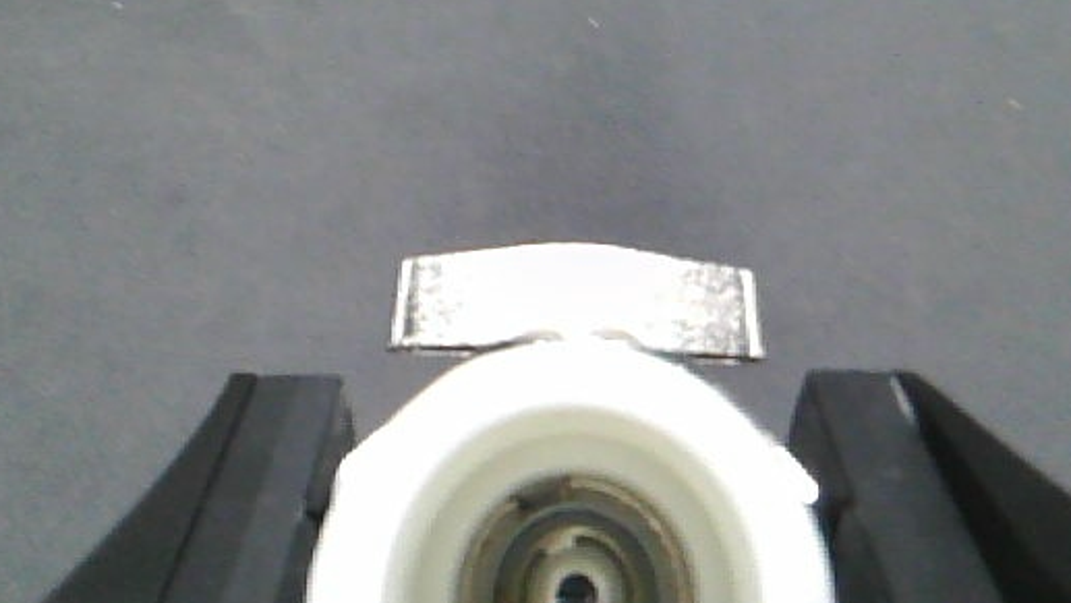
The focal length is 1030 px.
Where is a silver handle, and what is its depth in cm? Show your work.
Position in the image: (576, 303)
Endpoints: (395, 293), (756, 303)
Apparent size = sqrt((756 - 395)^2 + (303 - 293)^2) = 361 px
True size ≈ 4.9 cm
Depth = focal length * true size / apparent size = 1030 * 4.9 / 361 = 14.0 cm
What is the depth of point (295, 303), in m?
0.486
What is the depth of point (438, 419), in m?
0.097
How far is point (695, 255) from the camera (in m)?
0.509
